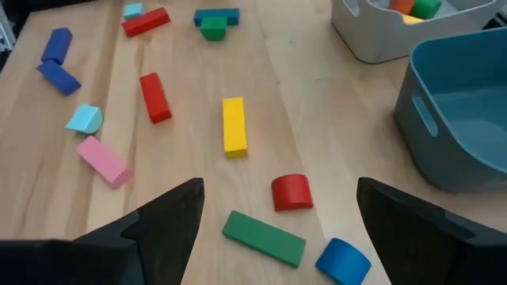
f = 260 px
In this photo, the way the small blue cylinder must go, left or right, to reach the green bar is left.
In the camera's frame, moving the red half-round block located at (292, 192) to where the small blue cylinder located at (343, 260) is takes 3.7 centimetres to the right, 4.9 centimetres down and 3.2 centimetres back.
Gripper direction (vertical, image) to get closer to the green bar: down.
